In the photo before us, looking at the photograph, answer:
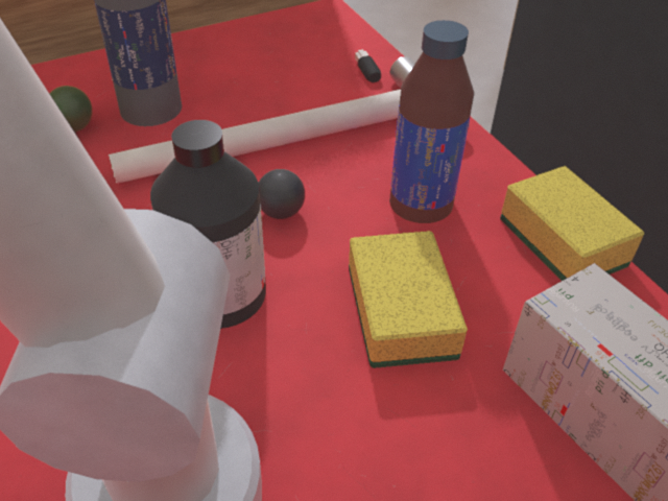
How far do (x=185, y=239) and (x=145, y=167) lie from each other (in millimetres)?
309

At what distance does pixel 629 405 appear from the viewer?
0.378 metres

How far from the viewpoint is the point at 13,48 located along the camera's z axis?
0.210 meters

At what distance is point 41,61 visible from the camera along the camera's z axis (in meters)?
0.804

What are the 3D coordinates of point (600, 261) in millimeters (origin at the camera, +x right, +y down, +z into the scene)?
(188, 8, 509)

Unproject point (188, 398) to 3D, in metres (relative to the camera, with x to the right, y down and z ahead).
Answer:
(-0.054, 0.055, 0.260)

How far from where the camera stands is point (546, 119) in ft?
3.365

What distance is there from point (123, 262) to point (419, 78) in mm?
302

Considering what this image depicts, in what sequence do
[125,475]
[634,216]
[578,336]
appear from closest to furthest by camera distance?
[125,475], [578,336], [634,216]

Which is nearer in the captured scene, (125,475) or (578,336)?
(125,475)

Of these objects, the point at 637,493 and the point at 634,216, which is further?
the point at 634,216

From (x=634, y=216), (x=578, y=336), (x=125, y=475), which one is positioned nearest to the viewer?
(x=125, y=475)

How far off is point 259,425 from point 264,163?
10.31 inches

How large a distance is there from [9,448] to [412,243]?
29.5cm

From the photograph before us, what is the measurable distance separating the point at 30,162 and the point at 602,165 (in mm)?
870

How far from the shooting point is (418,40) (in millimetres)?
2032

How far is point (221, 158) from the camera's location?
421 mm

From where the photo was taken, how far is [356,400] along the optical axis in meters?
0.448

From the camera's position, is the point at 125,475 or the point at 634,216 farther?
the point at 634,216

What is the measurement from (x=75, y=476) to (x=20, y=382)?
0.146m

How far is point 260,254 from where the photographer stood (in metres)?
0.469

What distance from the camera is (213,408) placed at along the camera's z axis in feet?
1.312

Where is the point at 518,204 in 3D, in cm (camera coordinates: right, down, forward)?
(13.9, -3.5, 54.1)
